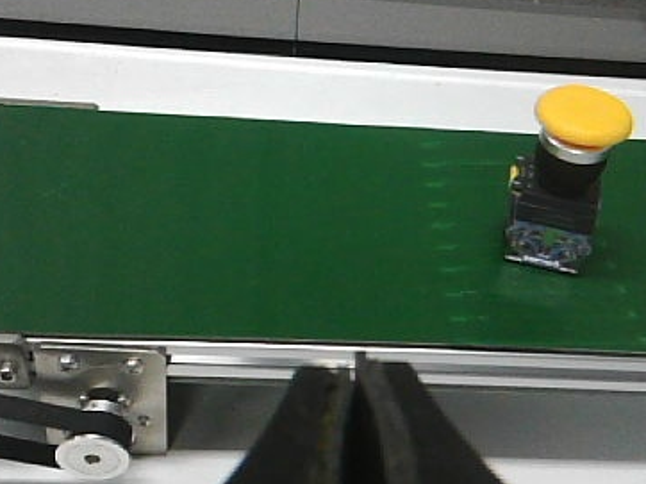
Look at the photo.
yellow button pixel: (573, 170)
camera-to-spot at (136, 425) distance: 36.7 cm.
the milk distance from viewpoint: Not in frame.
